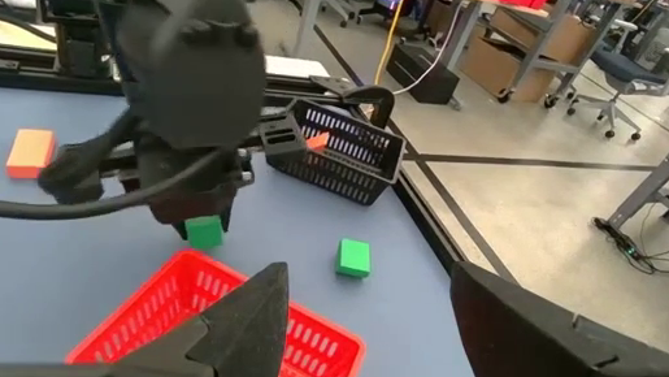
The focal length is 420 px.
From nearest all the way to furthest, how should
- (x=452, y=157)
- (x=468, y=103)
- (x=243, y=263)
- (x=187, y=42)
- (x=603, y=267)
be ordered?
1. (x=187, y=42)
2. (x=243, y=263)
3. (x=603, y=267)
4. (x=452, y=157)
5. (x=468, y=103)

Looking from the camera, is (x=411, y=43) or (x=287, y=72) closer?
(x=287, y=72)

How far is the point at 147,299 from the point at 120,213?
0.462 ft

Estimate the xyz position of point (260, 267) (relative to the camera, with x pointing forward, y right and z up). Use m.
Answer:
(0.383, -0.068, -0.073)

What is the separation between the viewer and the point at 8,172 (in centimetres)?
37.6

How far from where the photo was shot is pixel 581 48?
3311 mm

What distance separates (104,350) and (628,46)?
13.802 feet

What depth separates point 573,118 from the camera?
11.753 ft

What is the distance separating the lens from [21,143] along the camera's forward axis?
39.6cm

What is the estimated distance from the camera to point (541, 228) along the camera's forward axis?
6.969ft

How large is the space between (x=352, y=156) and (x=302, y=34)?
228.0 cm

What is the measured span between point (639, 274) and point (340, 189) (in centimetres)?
220.0

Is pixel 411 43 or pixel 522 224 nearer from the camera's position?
pixel 522 224

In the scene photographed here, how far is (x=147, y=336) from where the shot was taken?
0.287 metres

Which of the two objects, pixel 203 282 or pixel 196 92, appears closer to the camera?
pixel 196 92

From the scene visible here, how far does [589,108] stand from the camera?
3.937 m

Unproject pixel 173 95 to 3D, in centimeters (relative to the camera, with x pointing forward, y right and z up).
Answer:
(19.3, -7.4, 4.3)

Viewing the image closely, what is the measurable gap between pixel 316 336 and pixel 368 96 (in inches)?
17.42

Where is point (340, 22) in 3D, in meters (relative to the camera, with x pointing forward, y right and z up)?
(3.724, 0.054, 1.442)

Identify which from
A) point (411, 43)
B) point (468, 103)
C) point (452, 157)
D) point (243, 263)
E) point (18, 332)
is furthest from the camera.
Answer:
point (411, 43)

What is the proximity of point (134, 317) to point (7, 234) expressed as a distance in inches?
6.21

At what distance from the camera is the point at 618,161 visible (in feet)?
10.323

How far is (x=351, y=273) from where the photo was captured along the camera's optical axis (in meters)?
0.393
